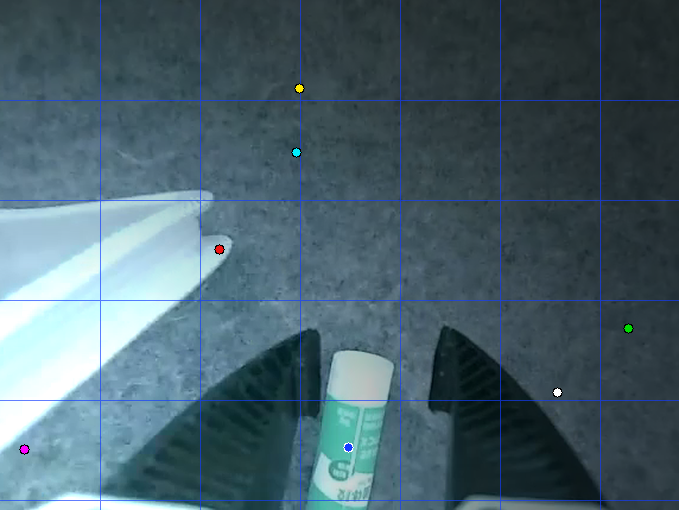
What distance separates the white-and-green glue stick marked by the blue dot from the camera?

About 0.166 metres from the camera.

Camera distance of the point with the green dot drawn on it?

About 0.168 metres from the camera.

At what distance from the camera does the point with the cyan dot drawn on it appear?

Looks like 0.184 metres.

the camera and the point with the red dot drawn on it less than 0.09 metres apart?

no

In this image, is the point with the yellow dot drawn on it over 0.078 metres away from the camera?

yes

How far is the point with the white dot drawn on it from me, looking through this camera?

It's roughly 0.172 metres from the lens.

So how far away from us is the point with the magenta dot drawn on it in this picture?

Approximately 0.203 metres.

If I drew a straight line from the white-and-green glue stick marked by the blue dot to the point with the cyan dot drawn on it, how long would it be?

0.098 metres or so.

